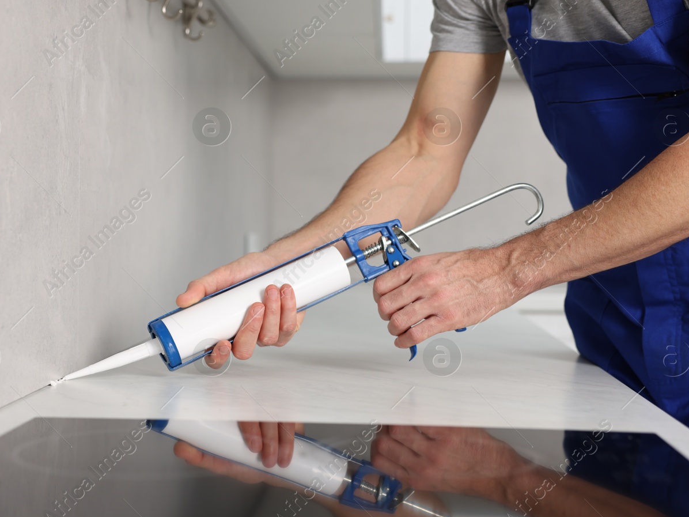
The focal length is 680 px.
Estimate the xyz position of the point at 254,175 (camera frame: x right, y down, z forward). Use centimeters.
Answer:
(-30, -27, 221)

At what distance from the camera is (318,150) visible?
8.32 ft

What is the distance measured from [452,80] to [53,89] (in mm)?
658

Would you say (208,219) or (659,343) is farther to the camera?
(208,219)

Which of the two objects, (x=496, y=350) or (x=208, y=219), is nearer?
(x=496, y=350)

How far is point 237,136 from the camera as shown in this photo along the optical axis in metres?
1.91

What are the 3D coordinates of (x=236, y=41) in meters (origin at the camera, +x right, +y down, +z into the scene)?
(-0.30, -0.60, 1.85)

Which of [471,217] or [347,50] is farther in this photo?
[471,217]

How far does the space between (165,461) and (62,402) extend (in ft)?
0.73

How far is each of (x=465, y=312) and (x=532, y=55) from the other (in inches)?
15.9

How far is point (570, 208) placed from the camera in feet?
8.57

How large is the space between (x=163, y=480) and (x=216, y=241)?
127cm

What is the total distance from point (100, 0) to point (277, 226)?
169 cm

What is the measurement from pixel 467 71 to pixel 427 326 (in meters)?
0.52

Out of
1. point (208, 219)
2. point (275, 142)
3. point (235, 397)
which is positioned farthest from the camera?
point (275, 142)

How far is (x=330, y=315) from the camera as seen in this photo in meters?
1.50

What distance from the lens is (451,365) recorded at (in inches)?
36.9

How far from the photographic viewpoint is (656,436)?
2.08 feet

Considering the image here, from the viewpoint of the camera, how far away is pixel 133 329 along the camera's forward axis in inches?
42.2

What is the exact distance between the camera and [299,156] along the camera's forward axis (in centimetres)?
253

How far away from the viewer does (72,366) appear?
819 millimetres

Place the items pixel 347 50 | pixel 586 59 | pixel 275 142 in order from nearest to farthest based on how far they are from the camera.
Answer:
1. pixel 586 59
2. pixel 347 50
3. pixel 275 142

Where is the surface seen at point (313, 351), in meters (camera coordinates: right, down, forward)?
(-0.05, 0.14, 1.04)
